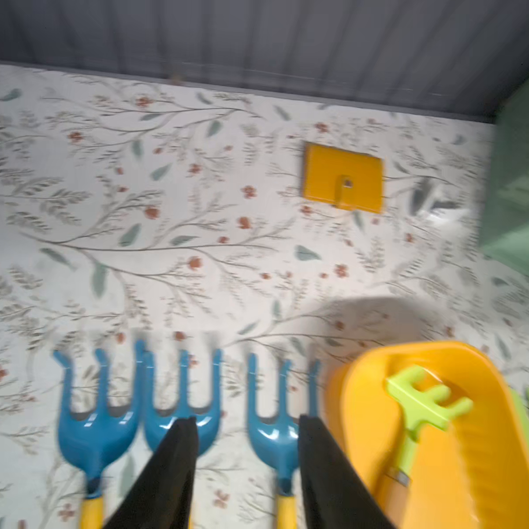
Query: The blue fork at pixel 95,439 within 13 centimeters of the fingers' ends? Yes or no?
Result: no
